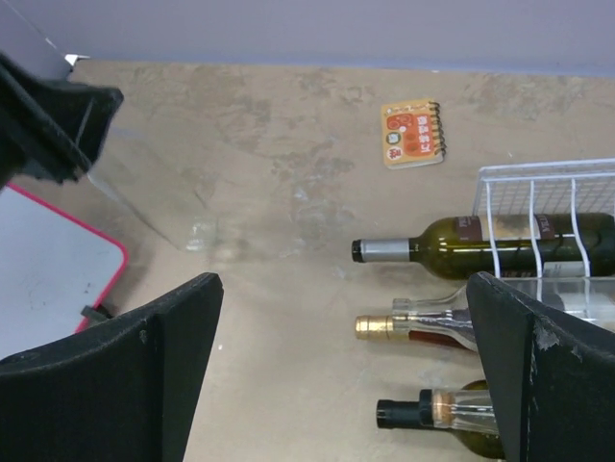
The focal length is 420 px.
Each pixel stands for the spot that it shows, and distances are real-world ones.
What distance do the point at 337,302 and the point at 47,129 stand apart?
357 millimetres

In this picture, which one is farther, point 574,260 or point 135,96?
point 135,96

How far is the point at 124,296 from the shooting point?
0.624m

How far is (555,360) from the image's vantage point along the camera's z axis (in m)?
0.083

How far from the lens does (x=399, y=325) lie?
14.51 inches

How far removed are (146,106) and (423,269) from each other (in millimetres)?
565

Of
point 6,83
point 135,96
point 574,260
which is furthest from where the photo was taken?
point 135,96

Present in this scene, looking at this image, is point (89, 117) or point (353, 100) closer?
point (89, 117)

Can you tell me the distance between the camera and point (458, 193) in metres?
0.548

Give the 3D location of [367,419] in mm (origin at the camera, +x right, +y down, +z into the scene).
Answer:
(70, 217, 472)

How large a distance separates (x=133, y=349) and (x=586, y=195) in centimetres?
45.0

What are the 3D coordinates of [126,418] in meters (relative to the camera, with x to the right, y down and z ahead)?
(-0.038, 0.039, 0.090)

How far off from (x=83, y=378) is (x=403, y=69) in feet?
2.198

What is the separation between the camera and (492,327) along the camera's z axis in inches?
4.75

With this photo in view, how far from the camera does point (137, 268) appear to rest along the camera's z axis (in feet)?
2.090

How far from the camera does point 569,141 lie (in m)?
0.534

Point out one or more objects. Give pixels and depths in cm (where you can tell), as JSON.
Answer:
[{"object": "wine rack", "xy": [595, 169]}, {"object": "green bottle", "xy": [484, 245], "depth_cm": 43.2}]

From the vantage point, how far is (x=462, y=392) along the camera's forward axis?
326 millimetres
